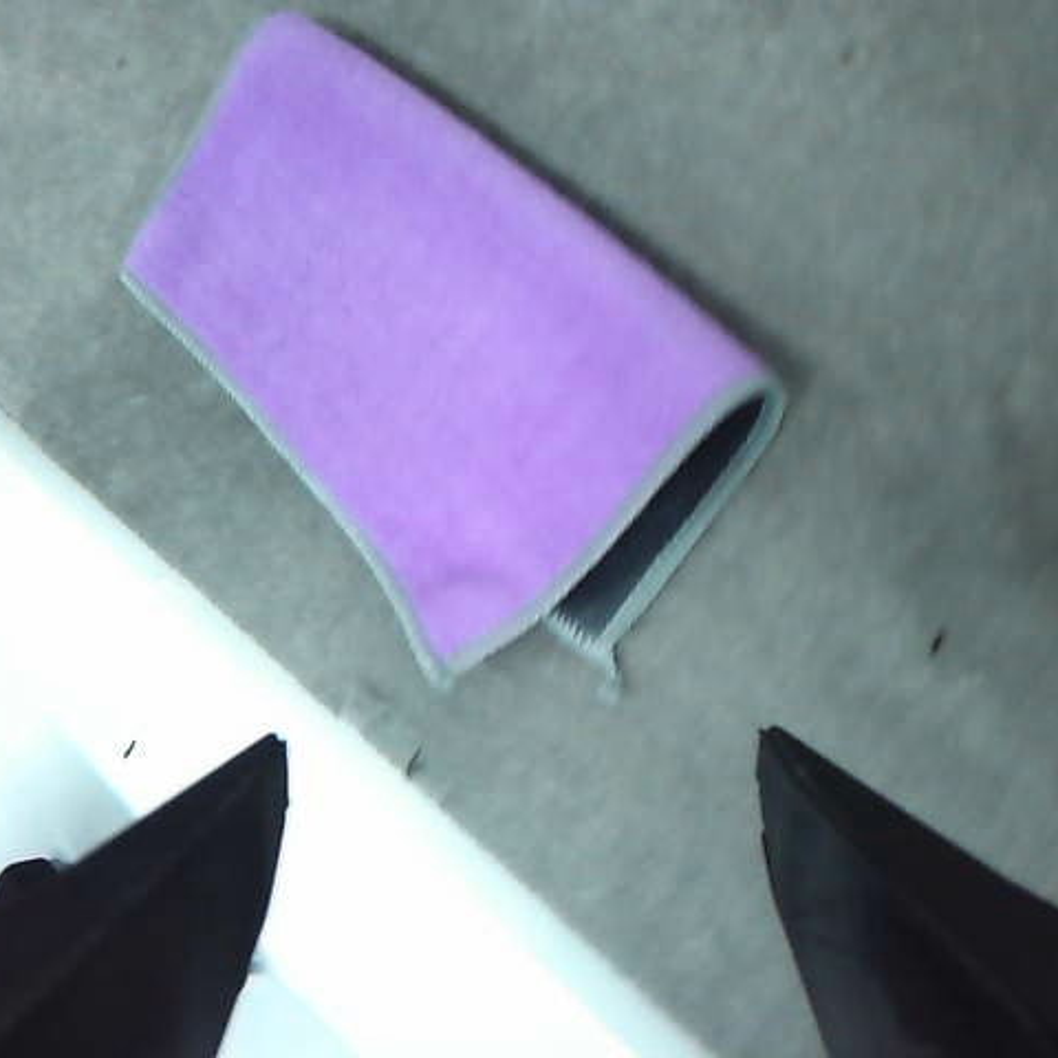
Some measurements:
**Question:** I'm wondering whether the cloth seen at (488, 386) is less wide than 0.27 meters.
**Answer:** Yes

